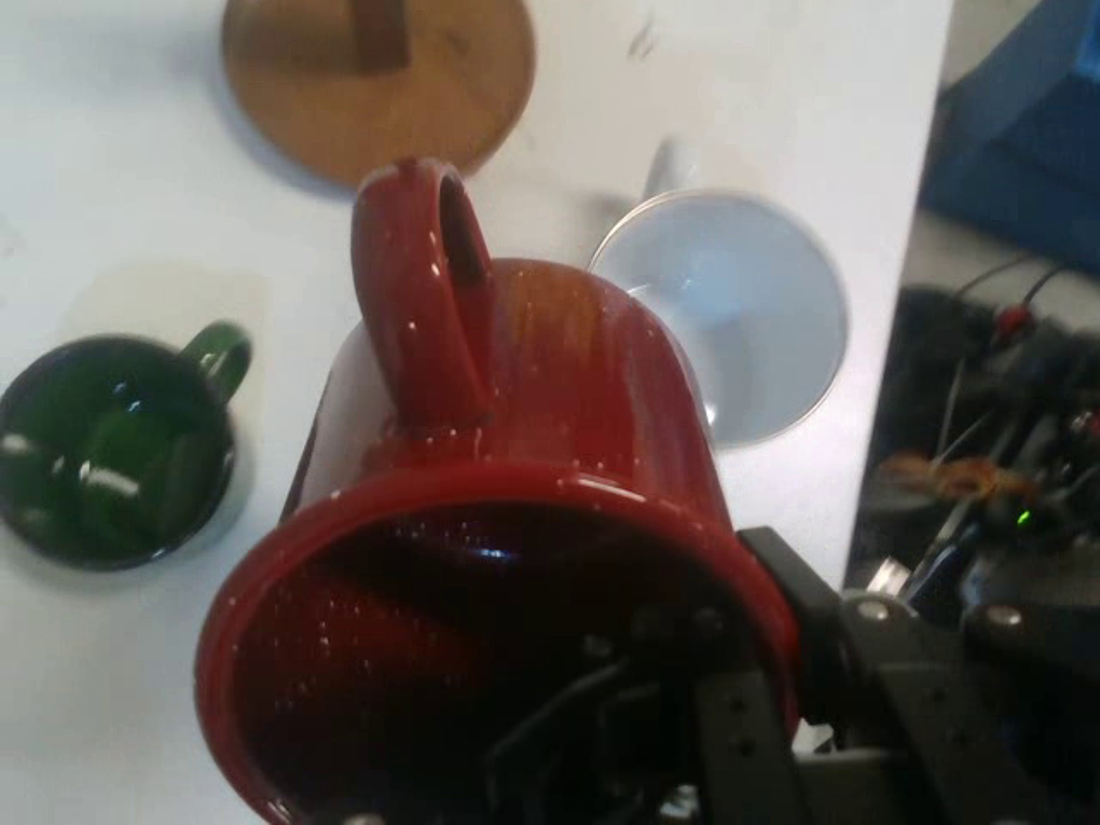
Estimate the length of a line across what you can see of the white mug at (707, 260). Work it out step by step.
Actual span ≈ 13.1 cm
Endpoints: (648, 177), (812, 409)
Span in the image = √((812 − 648)² + (409 − 177)²) = 284 px
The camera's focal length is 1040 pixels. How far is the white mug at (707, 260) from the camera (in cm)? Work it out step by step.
Depth = focal length × actual span ÷ span in the image = 1040 × 13.1 ÷ 284 = 48.0 cm
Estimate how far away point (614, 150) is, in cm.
52.3
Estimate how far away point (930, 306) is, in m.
0.955
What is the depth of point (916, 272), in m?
1.165
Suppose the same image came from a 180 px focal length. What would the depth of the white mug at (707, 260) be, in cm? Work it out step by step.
Depth = focal length × actual span ÷ span in the image = 180 × 13.1 ÷ 284 = 8.3 cm
